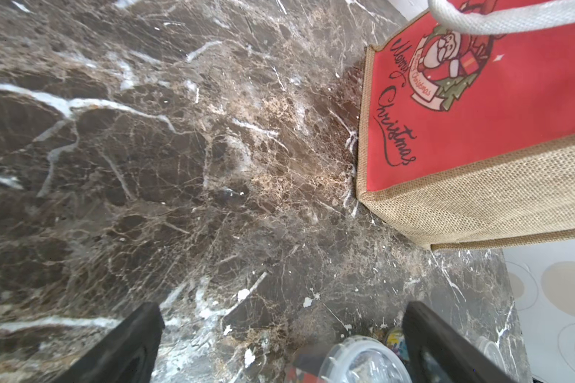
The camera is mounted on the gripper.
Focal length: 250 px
Input: If you stood opposite the camera facing the lens, which side is the white handle at pixel (549, 17) on, right or left?
Output: left
Input: Moving the bag at pixel (500, 121) away from the photo's centre by pushing: which side is the pusher on, right or left?
Output: left
Input: Could the gripper sweep through the whole left half of the photo and hit the part of the bag at pixel (500, 121)?
Output: no
